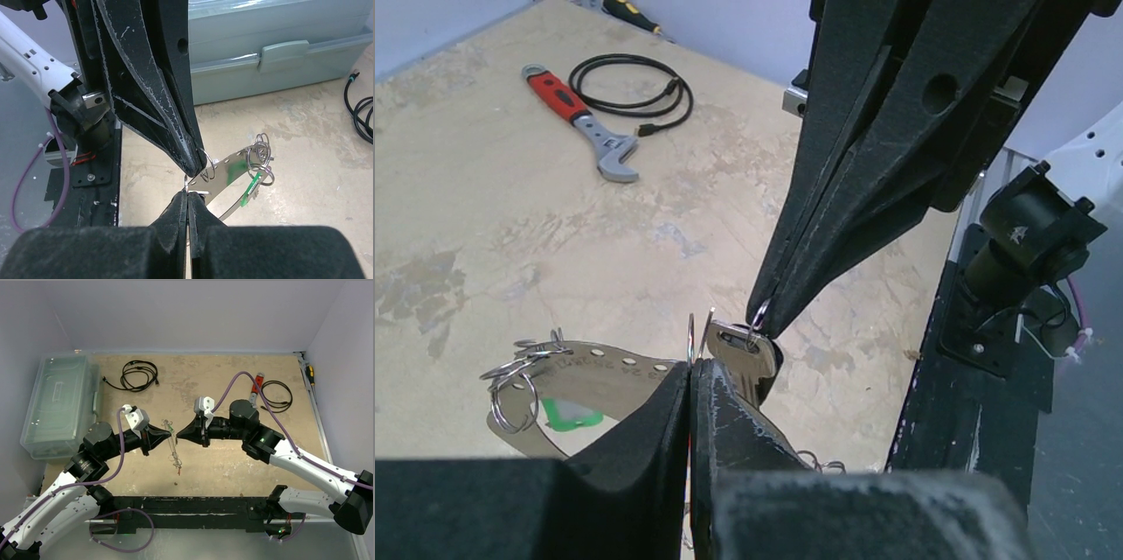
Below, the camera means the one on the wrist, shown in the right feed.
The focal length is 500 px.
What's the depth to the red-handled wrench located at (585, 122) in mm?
~597mm.
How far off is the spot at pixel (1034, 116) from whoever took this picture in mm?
~681mm.
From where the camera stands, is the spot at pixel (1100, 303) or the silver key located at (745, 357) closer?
The silver key located at (745, 357).
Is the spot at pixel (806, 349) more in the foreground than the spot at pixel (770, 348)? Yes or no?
No.
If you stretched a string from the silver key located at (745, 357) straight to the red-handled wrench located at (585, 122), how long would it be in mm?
~528mm.
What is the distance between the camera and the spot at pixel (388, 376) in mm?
~379mm.
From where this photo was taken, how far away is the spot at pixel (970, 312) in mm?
~515mm.
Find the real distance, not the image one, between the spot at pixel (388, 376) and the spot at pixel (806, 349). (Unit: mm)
~349mm.
